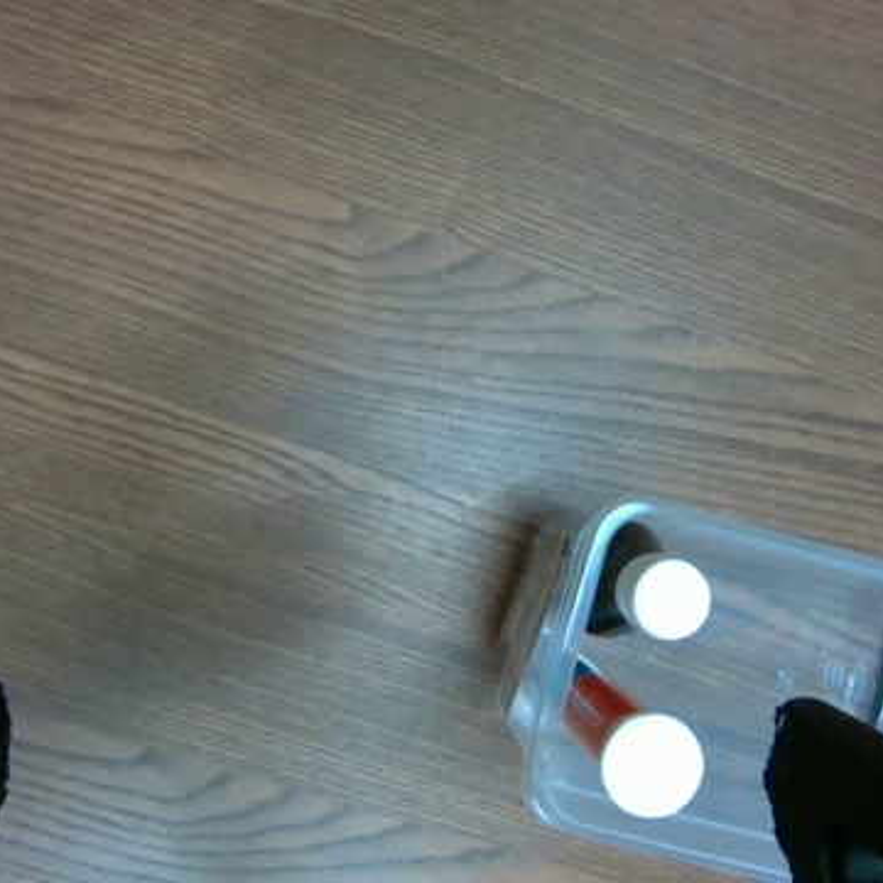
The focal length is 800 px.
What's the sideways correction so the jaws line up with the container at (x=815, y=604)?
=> Roughly 22.7 centimeters to the right for the container at (x=815, y=604).
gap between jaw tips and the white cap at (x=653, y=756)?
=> It's 20.4 centimeters.
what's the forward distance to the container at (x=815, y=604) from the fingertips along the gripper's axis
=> Something like 26.9 centimeters.
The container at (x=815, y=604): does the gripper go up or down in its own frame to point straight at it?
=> For pointing at the container at (x=815, y=604), the required vertical shift in the gripper's own frame is down.
